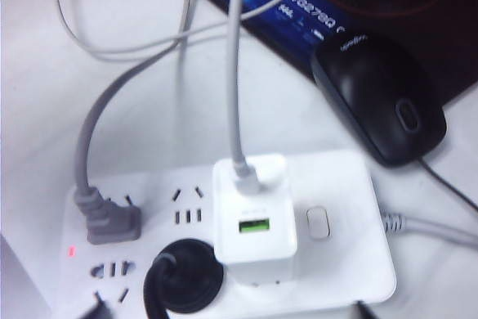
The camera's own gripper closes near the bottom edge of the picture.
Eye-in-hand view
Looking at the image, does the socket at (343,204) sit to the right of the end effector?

yes

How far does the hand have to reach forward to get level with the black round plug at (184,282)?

approx. 0.066 m

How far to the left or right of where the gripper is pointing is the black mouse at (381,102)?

0.079 m right

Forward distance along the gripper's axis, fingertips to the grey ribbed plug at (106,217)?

approx. 0.089 m

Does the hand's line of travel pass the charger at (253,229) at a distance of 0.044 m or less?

yes

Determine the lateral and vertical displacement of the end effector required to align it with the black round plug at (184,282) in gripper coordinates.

0.034 m left / 0.068 m down

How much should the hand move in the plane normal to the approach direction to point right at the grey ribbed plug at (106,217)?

0.078 m left / 0.047 m down

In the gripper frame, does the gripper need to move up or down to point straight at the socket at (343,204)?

down

